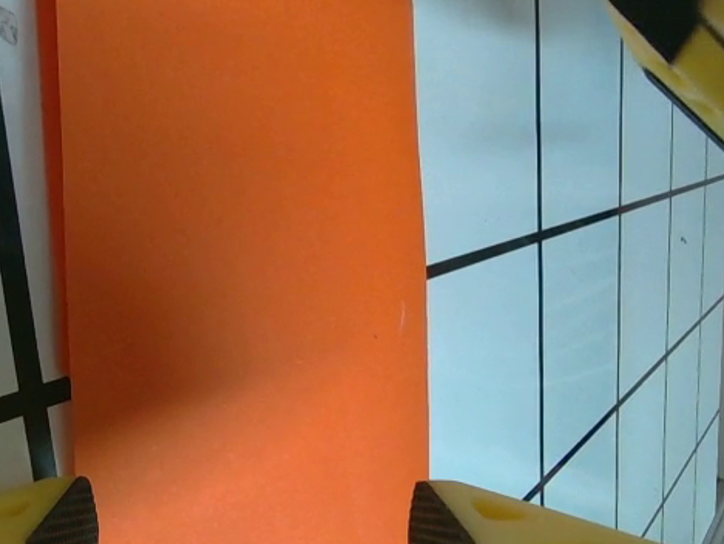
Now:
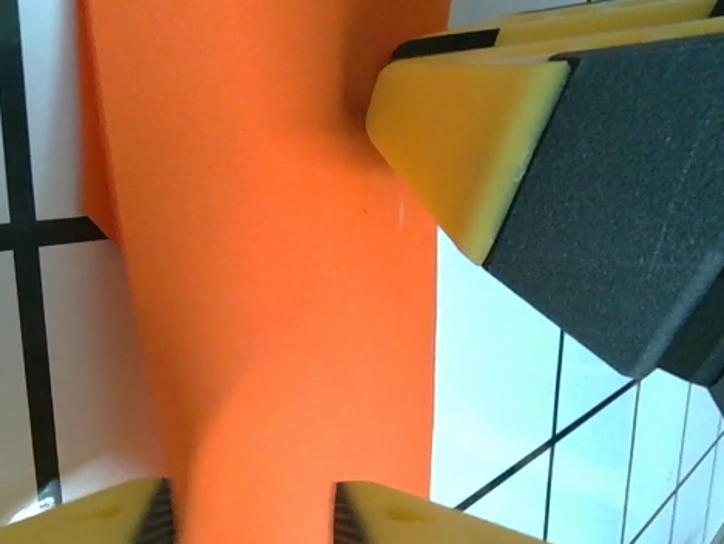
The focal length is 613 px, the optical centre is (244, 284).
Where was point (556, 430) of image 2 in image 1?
[544, 472]
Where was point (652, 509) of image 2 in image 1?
[642, 526]
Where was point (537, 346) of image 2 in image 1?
[520, 396]
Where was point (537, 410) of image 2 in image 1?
[525, 456]
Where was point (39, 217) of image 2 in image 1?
[44, 375]
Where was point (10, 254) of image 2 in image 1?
[19, 416]
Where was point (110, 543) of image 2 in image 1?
on the gripper
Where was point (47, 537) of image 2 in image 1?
on the gripper
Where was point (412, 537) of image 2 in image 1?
on the gripper
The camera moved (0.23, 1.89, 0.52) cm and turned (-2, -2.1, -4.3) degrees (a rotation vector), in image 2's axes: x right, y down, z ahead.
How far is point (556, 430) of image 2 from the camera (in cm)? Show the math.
Match in image 1: (544, 472)
Lens distortion: small
With the camera's turn undone = (544, 472) rotated by (2, 2.1, 4.3) degrees = (555, 475)
Shift in y = 475 - 430 = 45 px
Pixels from centre = 475 - 284 = 191 px
Depth = (focal length * move down - pixels from centre * move ahead) / shift = (613 * 1.89 - 191 * 0.52) / 45 = (1158.57 - 99.32) / 45 = 1059.25 / 45 = 23.5 cm
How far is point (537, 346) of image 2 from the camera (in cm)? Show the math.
Match in image 1: (520, 396)
Lens distortion: small
With the camera's turn undone = (520, 396) rotated by (2, 2.1, 4.3) degrees = (537, 397)
Shift in y = 397 - 346 = 51 px
Pixels from centre = 397 - 284 = 113 px
Depth = (focal length * move down - pixels from centre * move ahead) / shift = (613 * 1.89 - 113 * 0.52) / 51 = (1158.57 - 58.76) / 51 = 1099.81 / 51 = 21.6 cm
